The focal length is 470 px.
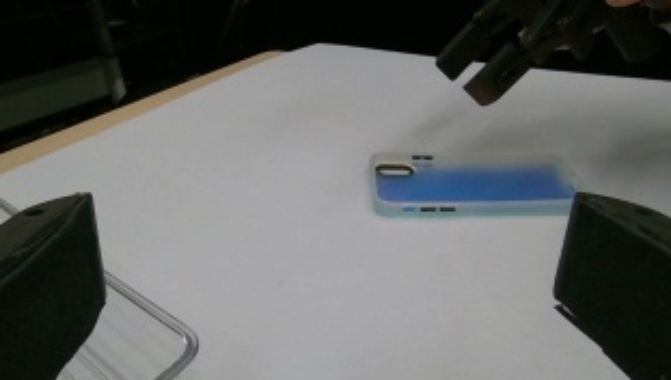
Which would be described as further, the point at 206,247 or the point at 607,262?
the point at 206,247

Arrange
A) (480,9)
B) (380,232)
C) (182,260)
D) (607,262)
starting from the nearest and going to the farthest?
(607,262)
(182,260)
(380,232)
(480,9)

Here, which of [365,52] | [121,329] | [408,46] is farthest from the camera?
[408,46]

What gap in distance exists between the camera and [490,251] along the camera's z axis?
292 mm

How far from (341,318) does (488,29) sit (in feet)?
0.833

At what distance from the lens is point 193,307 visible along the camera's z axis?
25.1 centimetres

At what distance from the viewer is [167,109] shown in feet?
1.686

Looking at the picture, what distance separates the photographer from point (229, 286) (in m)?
0.267

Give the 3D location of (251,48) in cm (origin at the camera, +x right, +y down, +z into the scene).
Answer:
(-16.7, -27.8, 92.0)

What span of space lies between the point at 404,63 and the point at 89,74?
57.20 inches

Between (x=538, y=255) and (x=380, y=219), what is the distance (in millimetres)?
99

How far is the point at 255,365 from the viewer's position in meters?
0.218

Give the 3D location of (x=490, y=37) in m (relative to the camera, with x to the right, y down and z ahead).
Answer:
(0.119, -0.117, 0.375)

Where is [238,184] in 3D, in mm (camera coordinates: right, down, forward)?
(-78, -4, 368)

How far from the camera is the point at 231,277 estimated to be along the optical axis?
0.273 m

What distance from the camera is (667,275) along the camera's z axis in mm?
71

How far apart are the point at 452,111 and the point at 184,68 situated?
6.512ft

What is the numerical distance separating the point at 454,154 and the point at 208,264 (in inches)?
8.95

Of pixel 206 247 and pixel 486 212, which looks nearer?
pixel 206 247

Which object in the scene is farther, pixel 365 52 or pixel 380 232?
pixel 365 52

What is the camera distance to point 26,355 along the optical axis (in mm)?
63

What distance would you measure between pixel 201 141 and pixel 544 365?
1.109 ft

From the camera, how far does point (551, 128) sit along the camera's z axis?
1.467 feet
